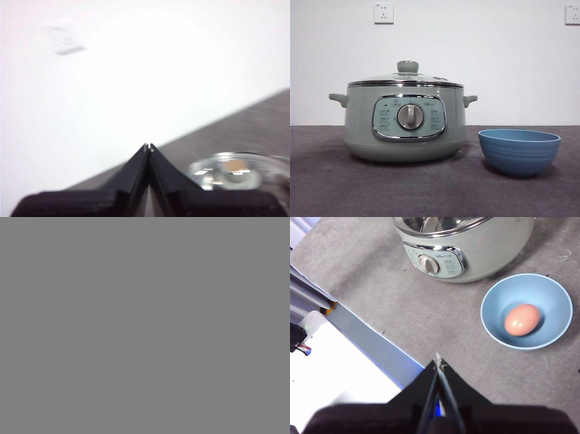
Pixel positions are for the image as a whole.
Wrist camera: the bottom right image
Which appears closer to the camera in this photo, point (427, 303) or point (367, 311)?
point (427, 303)

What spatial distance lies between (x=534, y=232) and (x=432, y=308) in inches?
9.87

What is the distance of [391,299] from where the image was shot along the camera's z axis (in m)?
0.463

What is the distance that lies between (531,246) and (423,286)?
0.228 metres

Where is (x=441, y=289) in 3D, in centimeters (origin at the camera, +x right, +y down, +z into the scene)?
(0.5, -7.5, 42.8)

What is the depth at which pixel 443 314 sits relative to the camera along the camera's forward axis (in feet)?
1.314

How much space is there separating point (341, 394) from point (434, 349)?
0.215m

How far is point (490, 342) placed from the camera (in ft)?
1.144

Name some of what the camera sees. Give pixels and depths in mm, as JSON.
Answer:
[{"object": "egg", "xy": [521, 319], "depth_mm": 306}, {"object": "plate", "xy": [494, 323], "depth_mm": 333}]

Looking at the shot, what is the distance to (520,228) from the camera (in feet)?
1.042

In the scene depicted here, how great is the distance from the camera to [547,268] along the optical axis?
36.6 centimetres

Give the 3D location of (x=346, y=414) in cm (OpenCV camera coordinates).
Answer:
(-2.4, 2.4, 5.4)

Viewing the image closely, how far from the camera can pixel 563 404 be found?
0.280 meters

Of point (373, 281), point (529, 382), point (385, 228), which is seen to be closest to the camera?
point (529, 382)

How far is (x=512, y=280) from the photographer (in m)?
0.321

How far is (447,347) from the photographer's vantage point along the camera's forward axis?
0.371m

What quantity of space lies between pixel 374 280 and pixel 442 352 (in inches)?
10.56

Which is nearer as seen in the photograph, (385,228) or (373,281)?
(373,281)
